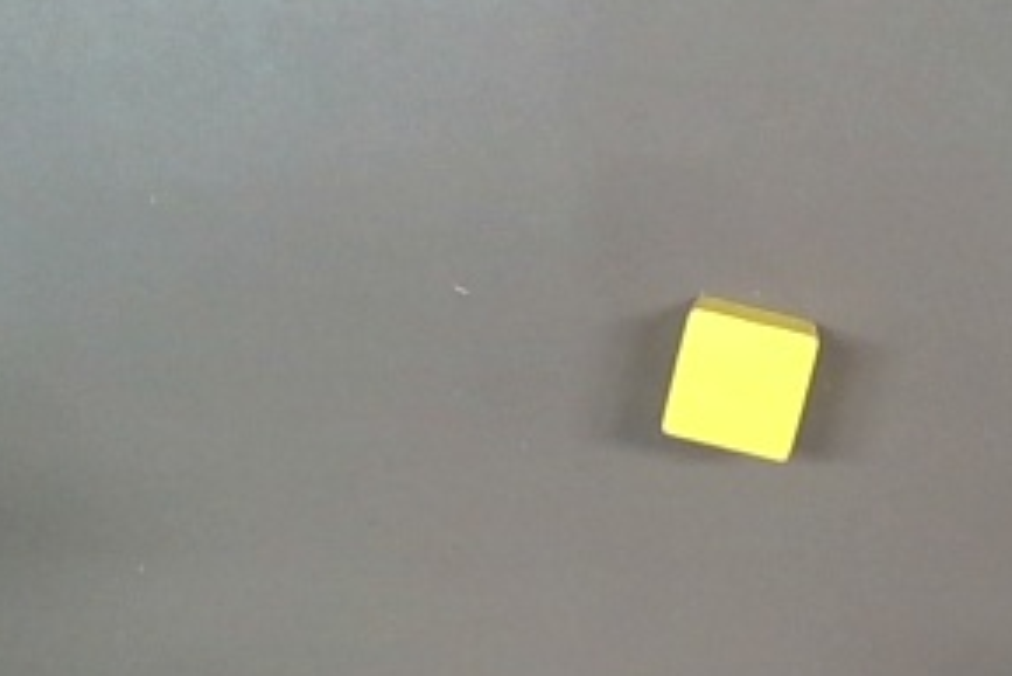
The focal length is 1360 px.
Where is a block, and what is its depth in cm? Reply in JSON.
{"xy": [747, 359], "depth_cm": 50.7}
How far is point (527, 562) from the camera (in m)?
0.581
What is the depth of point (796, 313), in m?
0.552
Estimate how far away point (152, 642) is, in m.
0.598
